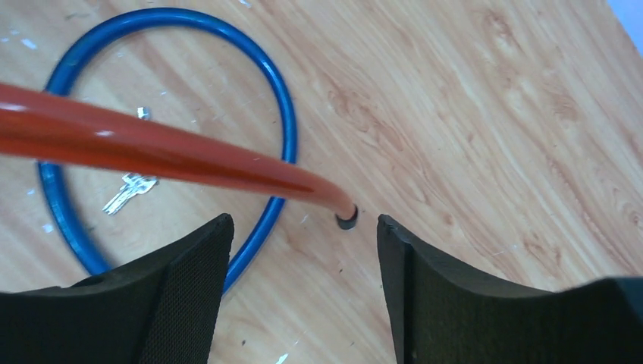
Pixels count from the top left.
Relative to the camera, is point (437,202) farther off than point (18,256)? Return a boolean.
true
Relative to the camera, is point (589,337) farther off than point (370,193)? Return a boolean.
false
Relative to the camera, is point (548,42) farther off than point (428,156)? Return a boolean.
true
